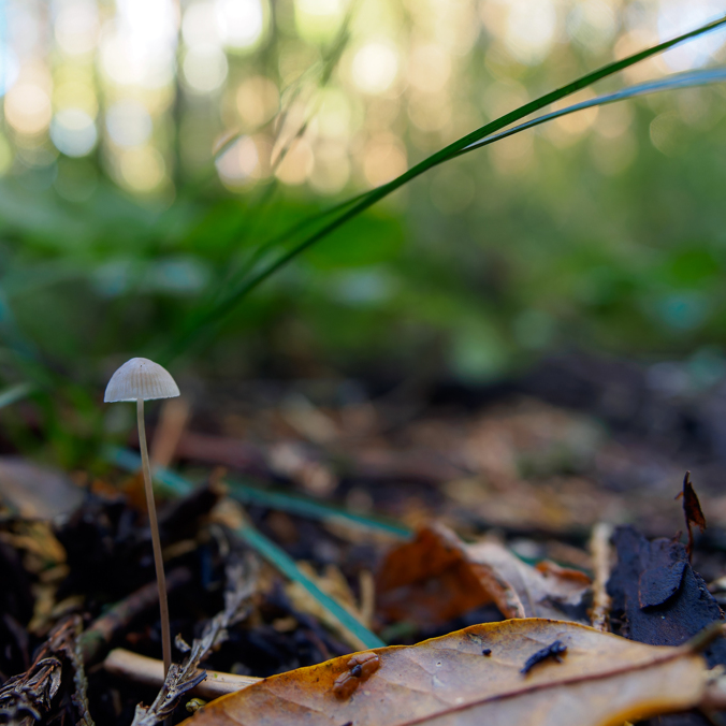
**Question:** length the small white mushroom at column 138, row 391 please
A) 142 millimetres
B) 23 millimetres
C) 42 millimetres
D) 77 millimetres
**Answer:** C

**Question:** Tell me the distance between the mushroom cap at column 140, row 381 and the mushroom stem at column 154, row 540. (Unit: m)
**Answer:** 0.020 metres

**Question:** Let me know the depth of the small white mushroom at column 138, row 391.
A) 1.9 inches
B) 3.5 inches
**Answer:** B

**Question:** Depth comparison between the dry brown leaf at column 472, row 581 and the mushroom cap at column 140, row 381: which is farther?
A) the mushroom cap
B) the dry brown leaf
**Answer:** B

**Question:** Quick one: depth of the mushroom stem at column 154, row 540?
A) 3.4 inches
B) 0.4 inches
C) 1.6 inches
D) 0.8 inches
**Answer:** A

